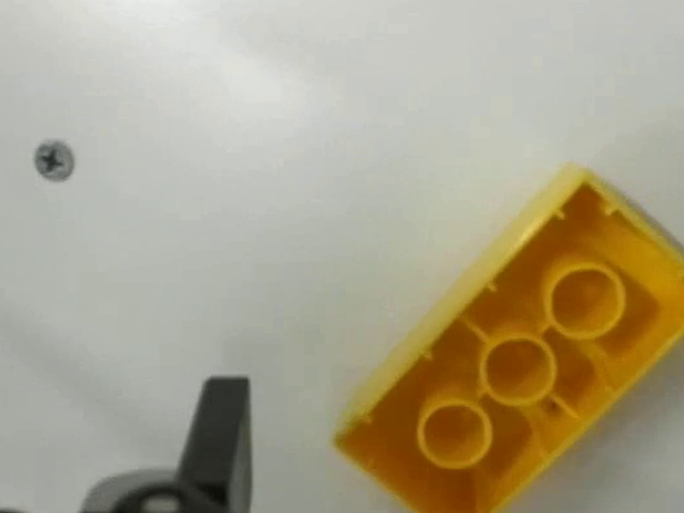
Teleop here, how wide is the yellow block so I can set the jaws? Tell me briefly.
I'd estimate 34mm.

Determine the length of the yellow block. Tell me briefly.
Around 66mm long.

